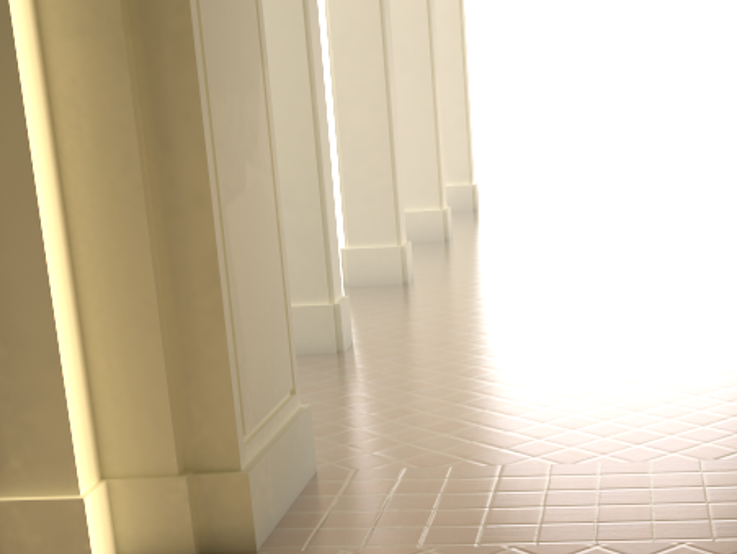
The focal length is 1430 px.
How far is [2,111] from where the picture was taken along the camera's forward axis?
685cm

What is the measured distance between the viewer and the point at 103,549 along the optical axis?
722cm

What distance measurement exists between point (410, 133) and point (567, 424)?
35.6 ft

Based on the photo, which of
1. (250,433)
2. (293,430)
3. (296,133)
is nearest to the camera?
(250,433)

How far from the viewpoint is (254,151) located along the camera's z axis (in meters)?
8.00

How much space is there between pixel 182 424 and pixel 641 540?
241 cm

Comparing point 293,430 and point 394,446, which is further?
point 394,446

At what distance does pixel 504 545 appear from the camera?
23.4ft

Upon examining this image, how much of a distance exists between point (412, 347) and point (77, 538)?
5.82 m

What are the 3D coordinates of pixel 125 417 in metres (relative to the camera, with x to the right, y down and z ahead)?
(-1.22, 0.71, 7.30)

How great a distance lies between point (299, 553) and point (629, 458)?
234cm

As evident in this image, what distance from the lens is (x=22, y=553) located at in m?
7.13

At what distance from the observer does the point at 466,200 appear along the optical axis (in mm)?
23726

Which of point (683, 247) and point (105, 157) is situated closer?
point (105, 157)

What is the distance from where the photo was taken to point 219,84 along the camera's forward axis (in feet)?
24.4

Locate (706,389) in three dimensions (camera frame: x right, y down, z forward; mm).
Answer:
(2431, 799, 10152)

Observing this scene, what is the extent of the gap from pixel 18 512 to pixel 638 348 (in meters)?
6.15

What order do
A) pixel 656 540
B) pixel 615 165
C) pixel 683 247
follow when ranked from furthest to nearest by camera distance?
pixel 615 165 > pixel 683 247 > pixel 656 540

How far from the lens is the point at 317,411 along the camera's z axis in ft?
34.1

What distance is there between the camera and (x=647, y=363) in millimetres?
11180

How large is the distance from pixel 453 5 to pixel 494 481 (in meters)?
16.0

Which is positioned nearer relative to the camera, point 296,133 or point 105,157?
point 105,157

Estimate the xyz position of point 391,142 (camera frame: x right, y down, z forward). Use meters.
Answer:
(0.27, -1.44, 16.12)
